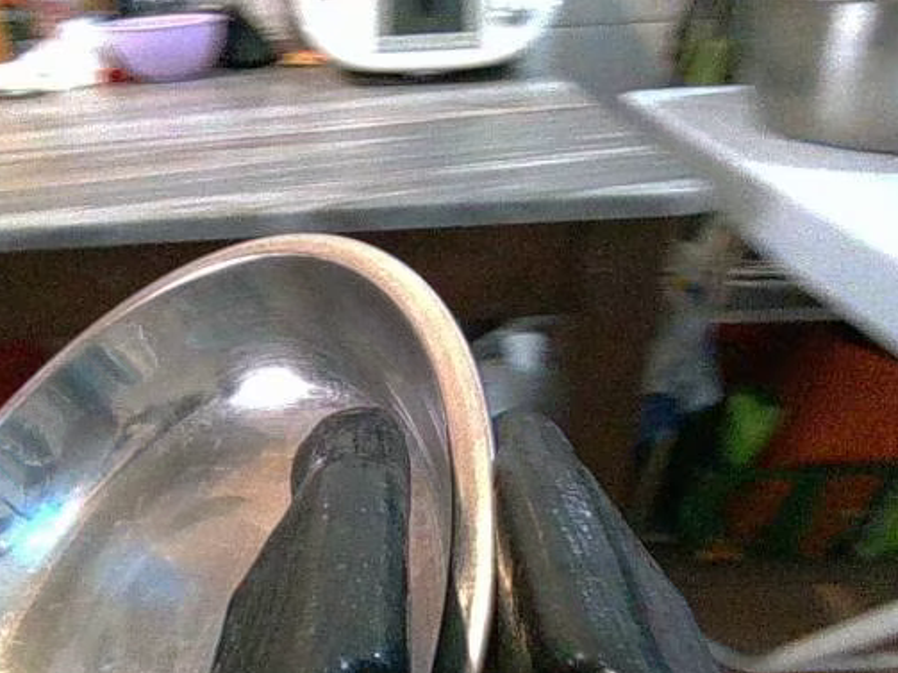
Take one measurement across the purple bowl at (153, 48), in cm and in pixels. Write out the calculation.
Real size ≈ 14.3 cm
Edges: (110, 53), (224, 42)
Apparent size = √((224 − 110)² + (53 − 42)²) = 115 px
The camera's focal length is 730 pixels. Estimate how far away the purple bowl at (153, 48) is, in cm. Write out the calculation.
Distance = focal length × real size / apparent size = 730 × 14.3 / 115 = 90.8 cm
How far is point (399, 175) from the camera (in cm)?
46.7
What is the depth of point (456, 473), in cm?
8.5
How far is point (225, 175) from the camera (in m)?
0.488
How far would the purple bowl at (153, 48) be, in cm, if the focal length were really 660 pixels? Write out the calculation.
Distance = focal length × real size / apparent size = 660 × 14.3 / 115 = 82.1 cm
